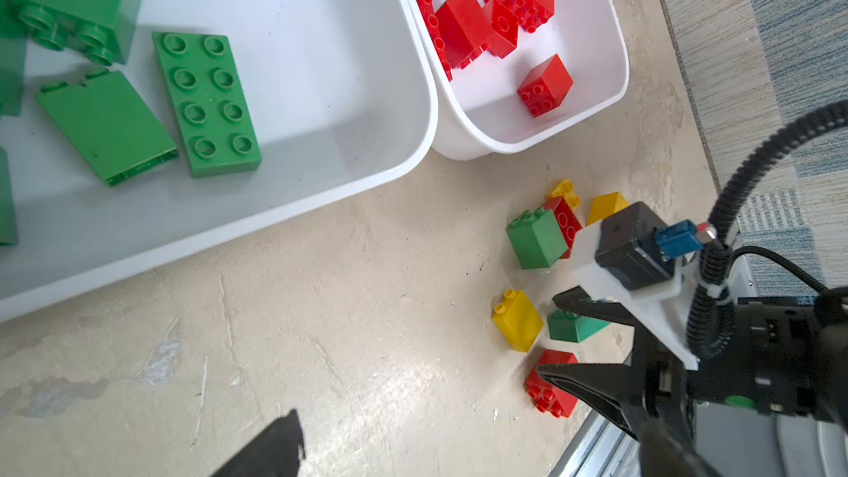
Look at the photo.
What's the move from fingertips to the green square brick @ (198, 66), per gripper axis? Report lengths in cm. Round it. 14 left, 8 up, 14 forward
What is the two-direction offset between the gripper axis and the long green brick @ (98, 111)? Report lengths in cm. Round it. 16 left, 6 up
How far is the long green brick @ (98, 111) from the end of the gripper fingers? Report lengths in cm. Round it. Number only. 20
